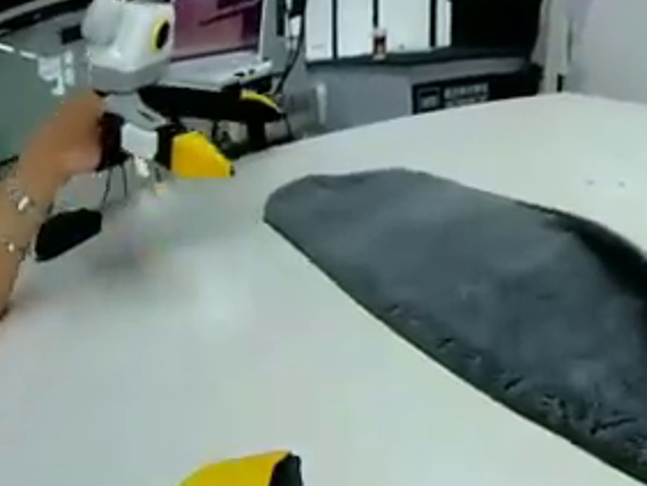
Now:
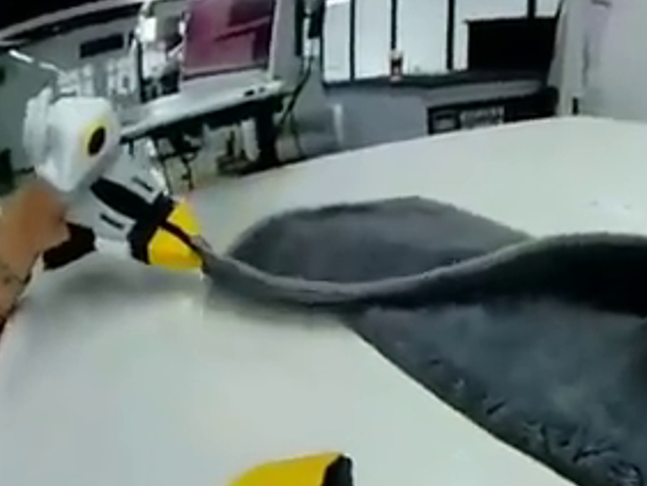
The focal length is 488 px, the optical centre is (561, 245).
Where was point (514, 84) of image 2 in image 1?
[498, 61]
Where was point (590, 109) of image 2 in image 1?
[575, 86]
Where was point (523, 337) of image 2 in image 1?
[533, 314]
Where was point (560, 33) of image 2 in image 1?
[544, 10]
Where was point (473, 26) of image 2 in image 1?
[456, 3]
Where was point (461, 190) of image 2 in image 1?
[456, 168]
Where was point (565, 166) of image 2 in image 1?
[557, 144]
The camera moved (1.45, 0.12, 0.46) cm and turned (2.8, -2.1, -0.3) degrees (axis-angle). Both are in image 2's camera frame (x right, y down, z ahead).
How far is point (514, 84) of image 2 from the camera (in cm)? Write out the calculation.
Match in image 1: (498, 61)
Lens distortion: too large to triangulate
Depth: about 258.2 cm
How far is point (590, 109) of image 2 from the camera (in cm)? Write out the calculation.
Match in image 1: (575, 86)
Lens distortion: too large to triangulate
Depth: about 282.3 cm
